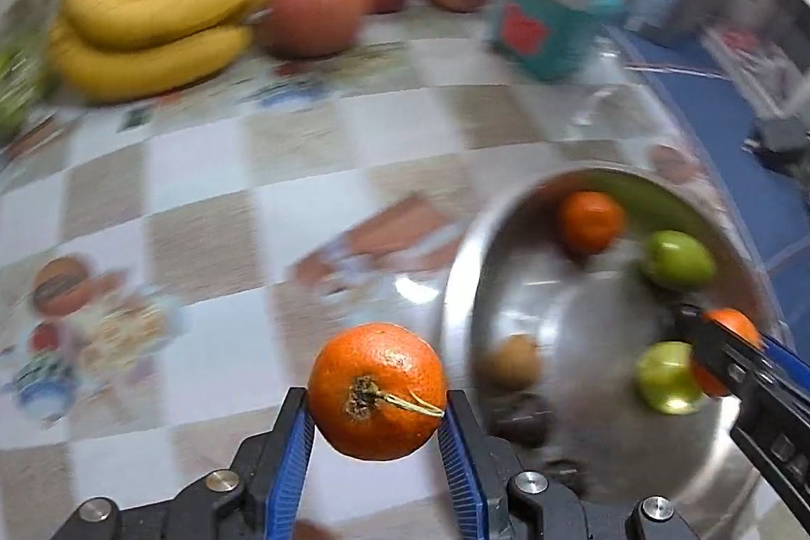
(1) How wide is the orange at (377, 382) where the fingers would close on it?
Solution: roughly 3.3 centimetres
(2) Which is further off, the teal box at (541, 33) or the orange at (377, 382)?
Solution: the teal box
(3) Tell me how far into the scene the steel bowl at (592, 316) sits, measured from the camera.
Solution: roughly 22.6 centimetres
